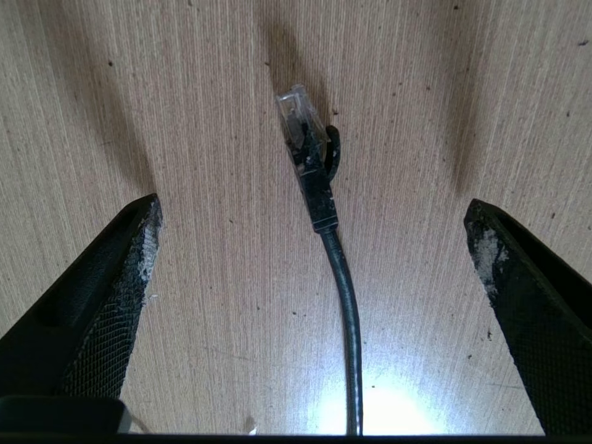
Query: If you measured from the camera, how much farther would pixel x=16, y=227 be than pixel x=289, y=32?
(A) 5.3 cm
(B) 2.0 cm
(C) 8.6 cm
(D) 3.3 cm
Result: (B) 2.0 cm
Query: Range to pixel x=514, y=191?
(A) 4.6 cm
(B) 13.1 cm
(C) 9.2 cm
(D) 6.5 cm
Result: (B) 13.1 cm
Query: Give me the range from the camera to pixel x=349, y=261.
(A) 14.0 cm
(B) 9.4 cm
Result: (A) 14.0 cm
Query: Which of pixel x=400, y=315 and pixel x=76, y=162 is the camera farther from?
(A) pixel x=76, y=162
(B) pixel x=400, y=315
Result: (B) pixel x=400, y=315
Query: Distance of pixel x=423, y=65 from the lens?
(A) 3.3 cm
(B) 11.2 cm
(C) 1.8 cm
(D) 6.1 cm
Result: (B) 11.2 cm
